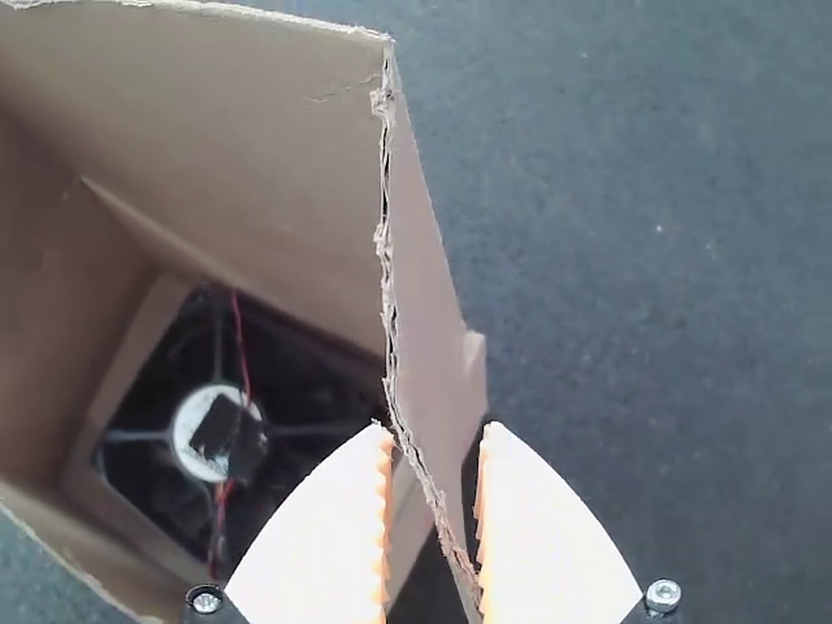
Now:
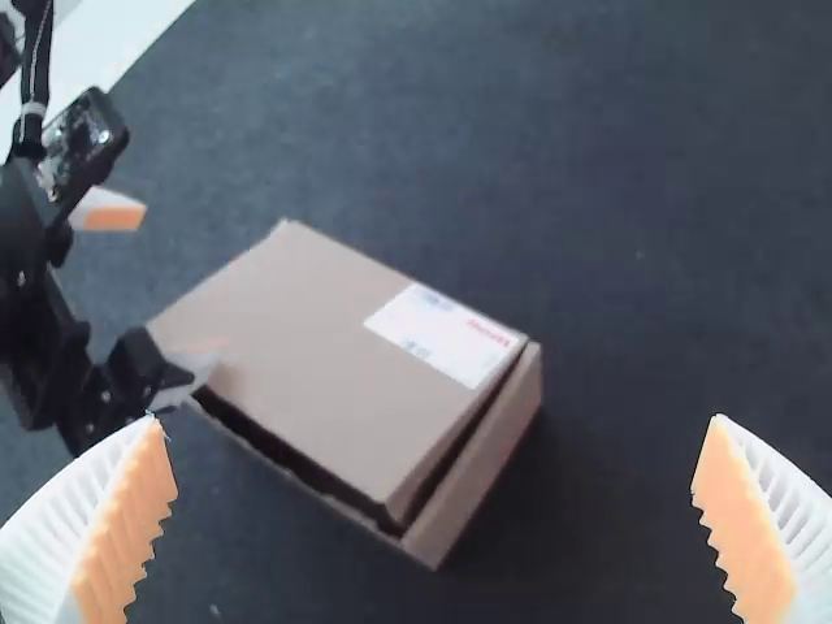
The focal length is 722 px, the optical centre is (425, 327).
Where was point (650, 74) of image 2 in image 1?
out of view
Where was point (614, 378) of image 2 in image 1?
[613, 426]
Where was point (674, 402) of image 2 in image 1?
[703, 467]
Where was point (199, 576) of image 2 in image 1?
out of view
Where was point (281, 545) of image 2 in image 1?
out of view
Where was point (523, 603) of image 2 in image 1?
out of view
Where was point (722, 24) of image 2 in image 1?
out of view
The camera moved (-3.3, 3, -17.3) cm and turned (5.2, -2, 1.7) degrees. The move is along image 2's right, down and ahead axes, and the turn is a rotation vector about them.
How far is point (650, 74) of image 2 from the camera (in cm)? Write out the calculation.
In image 1: out of view, so can't triangulate
Depth ≈ 56.6 cm
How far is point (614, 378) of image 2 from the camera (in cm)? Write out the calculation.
In image 1: (613, 426)
Lens distortion: small
With the camera's turn undone = (613, 426) rotated by (-5.2, 2, -1.7) degrees = (647, 489)
Shift in y = 489 - 378 = 111 px
Pixels from centre = 489 - 327 = 162 px
Depth = (focal length · move down - pixels from centre · move ahead) / shift = (722 · 3 - 162 · (-17.3)) / 111 = (2166 - (-2802.6)) / 111 = 4968.6 / 111 = 44.8 cm
